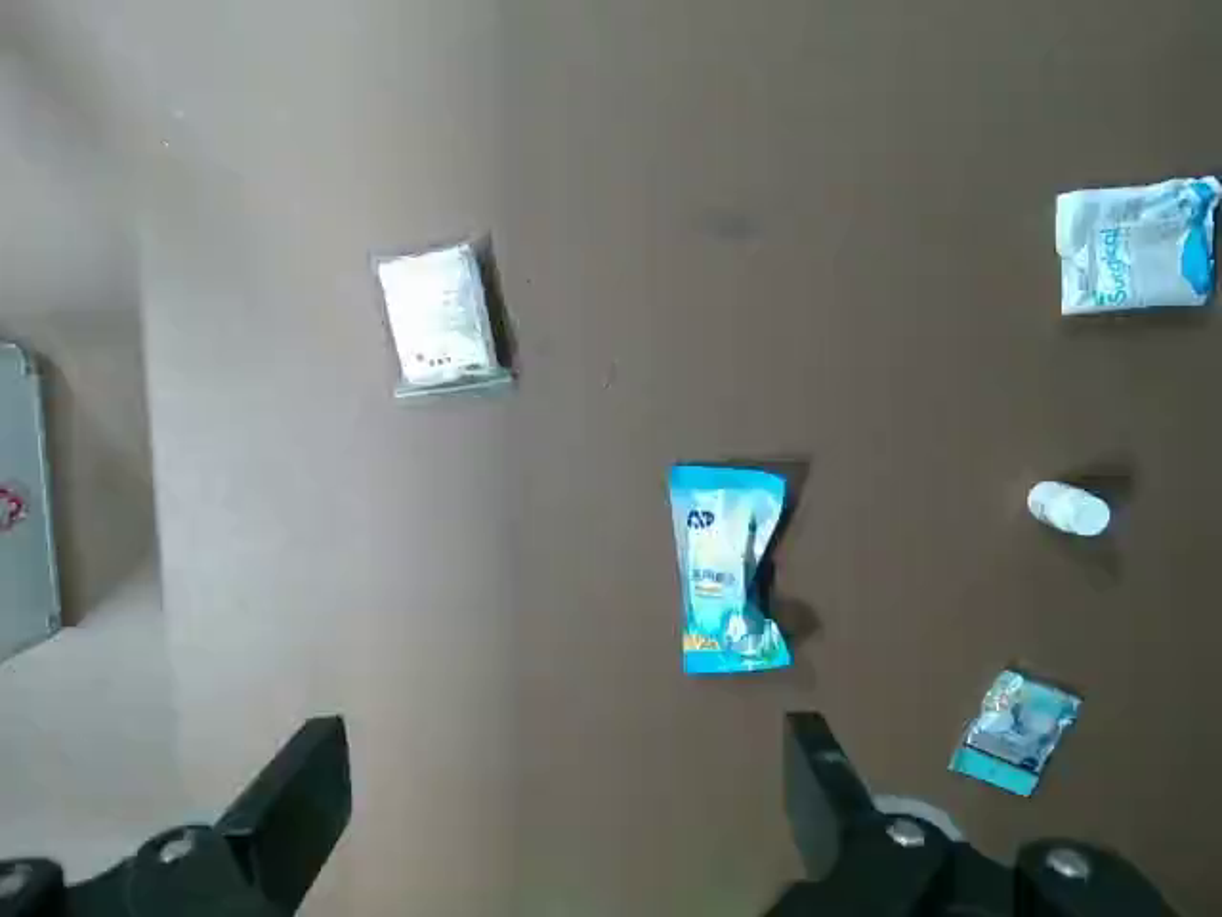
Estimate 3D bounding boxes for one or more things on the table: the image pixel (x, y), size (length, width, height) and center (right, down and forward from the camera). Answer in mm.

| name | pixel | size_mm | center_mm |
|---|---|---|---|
| white plastic bottle | [1074, 511] | [35, 30, 57] | [345, 37, 559] |
| blue toothpaste packet | [724, 520] | [167, 86, 29] | [94, 91, 594] |

